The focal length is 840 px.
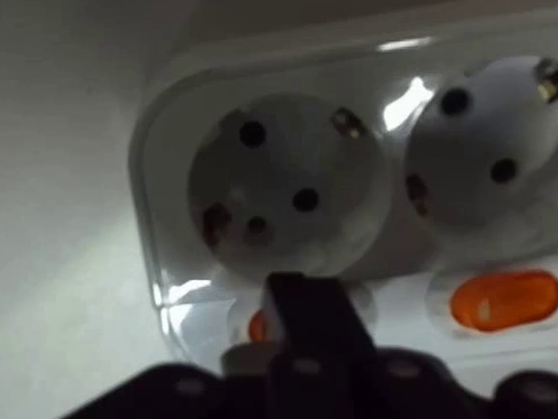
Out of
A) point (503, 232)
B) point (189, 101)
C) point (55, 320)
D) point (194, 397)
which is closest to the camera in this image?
point (194, 397)

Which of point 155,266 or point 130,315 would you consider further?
point 130,315

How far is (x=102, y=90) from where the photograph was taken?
0.640 feet

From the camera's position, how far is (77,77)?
0.634 ft

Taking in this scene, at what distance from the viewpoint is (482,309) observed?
0.591 ft

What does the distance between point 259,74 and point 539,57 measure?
56mm

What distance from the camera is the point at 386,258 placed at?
0.176m

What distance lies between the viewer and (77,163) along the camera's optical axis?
0.655 feet

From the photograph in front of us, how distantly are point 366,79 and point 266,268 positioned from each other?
0.144 feet

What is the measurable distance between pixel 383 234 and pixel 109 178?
0.069 meters

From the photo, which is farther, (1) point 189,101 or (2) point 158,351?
(2) point 158,351

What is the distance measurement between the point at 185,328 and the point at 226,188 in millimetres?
31

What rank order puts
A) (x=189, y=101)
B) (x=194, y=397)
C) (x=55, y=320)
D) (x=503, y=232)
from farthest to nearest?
(x=55, y=320)
(x=503, y=232)
(x=189, y=101)
(x=194, y=397)

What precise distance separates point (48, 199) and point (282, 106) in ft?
0.212

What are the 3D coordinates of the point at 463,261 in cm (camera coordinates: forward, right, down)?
(17.7, 3.7, 1.1)

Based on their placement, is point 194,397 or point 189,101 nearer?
point 194,397

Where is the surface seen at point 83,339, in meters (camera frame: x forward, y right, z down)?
(0.214, -0.051, 0.034)

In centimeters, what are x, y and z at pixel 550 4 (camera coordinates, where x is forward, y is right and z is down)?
(16.7, 4.9, -3.8)

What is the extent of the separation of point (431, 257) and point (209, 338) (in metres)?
0.049

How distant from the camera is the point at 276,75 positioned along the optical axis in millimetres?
162

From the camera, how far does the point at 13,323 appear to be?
210 mm

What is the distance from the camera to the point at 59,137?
0.197 metres

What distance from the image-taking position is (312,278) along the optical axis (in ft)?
0.561
